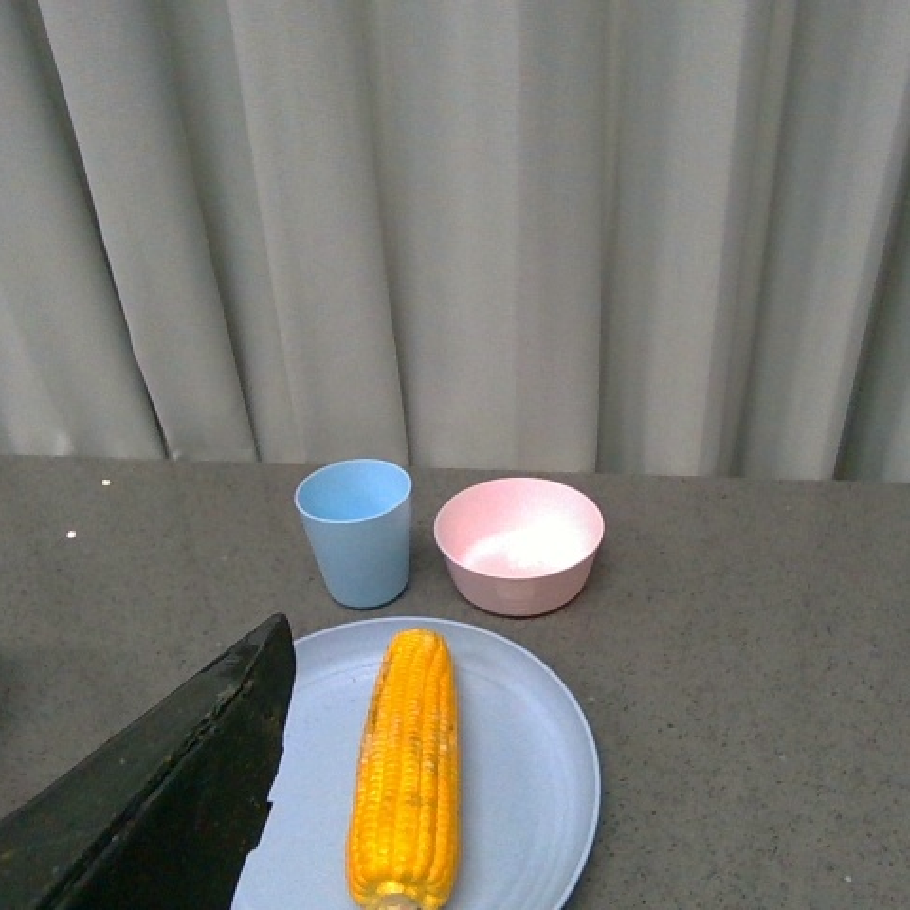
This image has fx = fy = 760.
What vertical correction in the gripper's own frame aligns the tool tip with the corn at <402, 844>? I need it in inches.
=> 9.3 in down
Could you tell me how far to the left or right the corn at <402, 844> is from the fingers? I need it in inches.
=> 2.5 in left
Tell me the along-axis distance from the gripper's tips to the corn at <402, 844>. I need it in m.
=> 0.123 m
